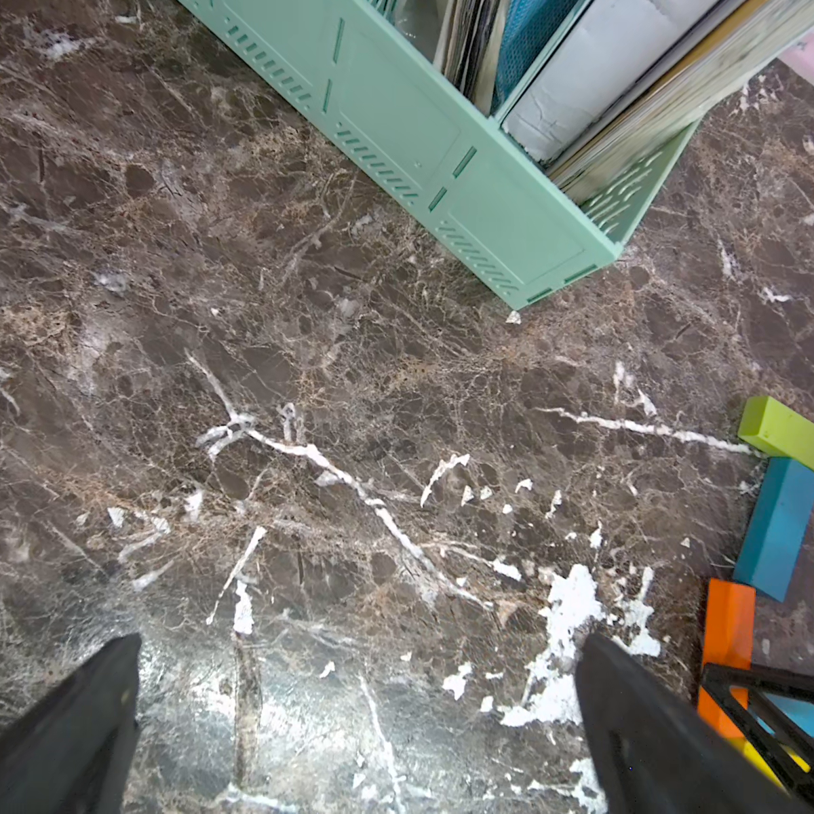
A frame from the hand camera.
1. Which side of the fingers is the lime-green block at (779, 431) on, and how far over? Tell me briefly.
29.4 cm to the right.
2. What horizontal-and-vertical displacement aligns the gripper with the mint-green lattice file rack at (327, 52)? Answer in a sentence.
Move the gripper 1.6 cm to the left and 13.3 cm up.
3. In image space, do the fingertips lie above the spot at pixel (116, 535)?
No.
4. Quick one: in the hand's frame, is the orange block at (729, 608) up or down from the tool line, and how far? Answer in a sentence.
In the tool frame, the vertical correction needed to align with the orange block at (729, 608) is 16.1 cm down.
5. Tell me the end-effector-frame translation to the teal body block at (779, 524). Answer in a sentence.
The fingertips will meet the teal body block at (779, 524) after a gripper-frame move of 28.9 cm to the right, 12.1 cm down and 18.3 cm forward.
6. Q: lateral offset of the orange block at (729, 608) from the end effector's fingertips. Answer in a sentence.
It comes to 24.6 cm to the right.
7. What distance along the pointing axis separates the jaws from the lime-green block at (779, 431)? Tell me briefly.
21.4 cm along the approach axis.
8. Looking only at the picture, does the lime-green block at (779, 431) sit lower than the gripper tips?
No.
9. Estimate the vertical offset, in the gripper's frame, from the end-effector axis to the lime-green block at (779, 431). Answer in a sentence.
In the tool frame, the vertical correction needed to align with the lime-green block at (779, 431) is 7.0 cm down.
